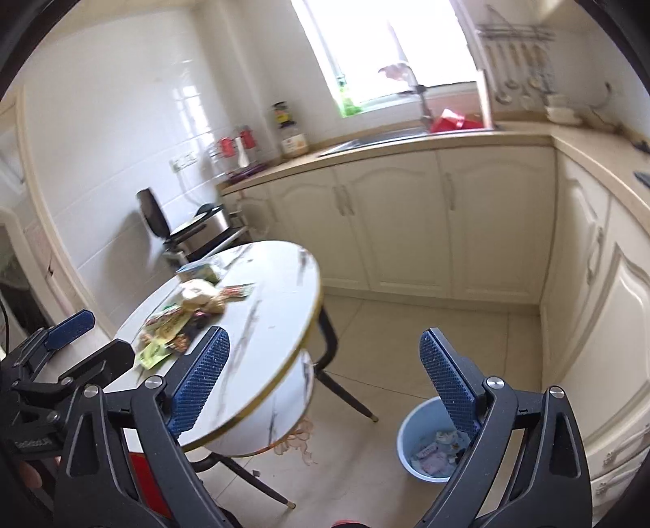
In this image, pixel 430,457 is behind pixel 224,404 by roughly 29.6 cm.
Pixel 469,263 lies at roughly 88.7 cm from the camera.
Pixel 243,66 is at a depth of 123.6 cm.
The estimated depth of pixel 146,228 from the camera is 111.0 cm.
